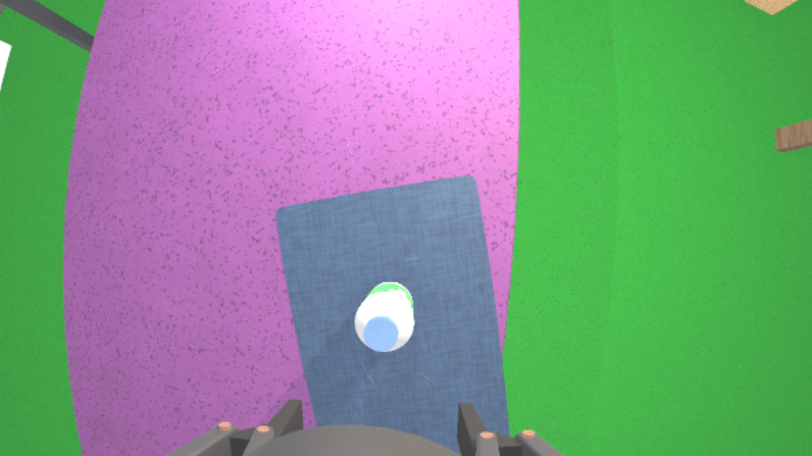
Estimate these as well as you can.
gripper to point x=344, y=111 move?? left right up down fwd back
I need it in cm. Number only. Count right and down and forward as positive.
[-6.8, -24.6, 36.9]
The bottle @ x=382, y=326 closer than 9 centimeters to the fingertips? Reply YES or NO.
NO
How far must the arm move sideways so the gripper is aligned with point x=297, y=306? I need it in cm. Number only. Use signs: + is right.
-12.9
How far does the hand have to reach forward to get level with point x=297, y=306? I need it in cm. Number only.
36.5
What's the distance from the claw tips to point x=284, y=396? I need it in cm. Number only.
42.1
